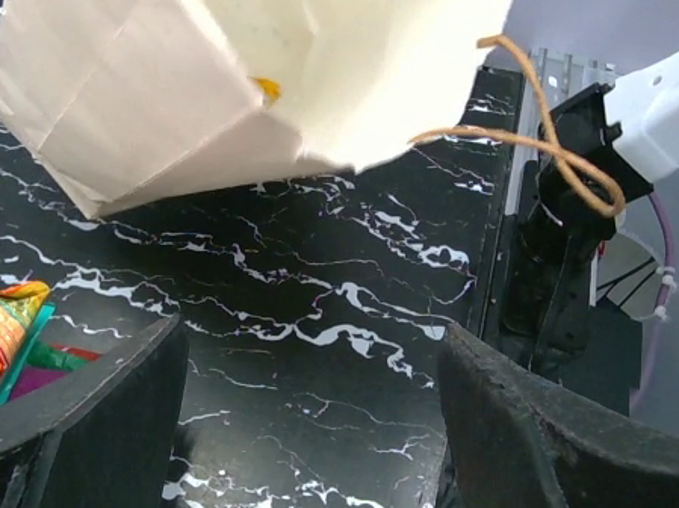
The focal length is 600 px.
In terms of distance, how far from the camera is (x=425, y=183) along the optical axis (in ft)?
1.87

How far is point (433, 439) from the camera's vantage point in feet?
1.41

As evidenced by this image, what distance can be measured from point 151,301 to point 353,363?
167 millimetres

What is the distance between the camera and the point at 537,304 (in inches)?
19.56

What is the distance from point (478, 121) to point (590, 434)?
586mm

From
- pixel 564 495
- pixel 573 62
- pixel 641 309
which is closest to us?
pixel 564 495

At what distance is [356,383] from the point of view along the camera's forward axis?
0.45 metres

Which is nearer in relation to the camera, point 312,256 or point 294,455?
point 294,455

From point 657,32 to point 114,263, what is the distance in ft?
2.01

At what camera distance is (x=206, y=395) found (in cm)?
42.8

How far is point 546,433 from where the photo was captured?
3.20 inches

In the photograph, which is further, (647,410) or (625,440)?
(647,410)

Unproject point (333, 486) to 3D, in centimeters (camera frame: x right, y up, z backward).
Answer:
(-0.4, -15.8, -40.2)

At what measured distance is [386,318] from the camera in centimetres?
48.2

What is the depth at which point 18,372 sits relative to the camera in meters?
0.32

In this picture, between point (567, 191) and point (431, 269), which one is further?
point (431, 269)

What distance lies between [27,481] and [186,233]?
1.490ft

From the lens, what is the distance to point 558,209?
456mm

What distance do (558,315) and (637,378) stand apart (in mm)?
75

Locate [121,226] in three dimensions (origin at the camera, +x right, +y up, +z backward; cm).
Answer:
(-18.9, 2.4, -50.7)

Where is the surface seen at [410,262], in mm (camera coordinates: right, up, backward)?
(61, -7, -517)

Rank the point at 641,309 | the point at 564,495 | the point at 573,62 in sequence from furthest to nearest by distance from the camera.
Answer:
the point at 573,62 → the point at 641,309 → the point at 564,495

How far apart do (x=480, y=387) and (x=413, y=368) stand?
14.07 inches
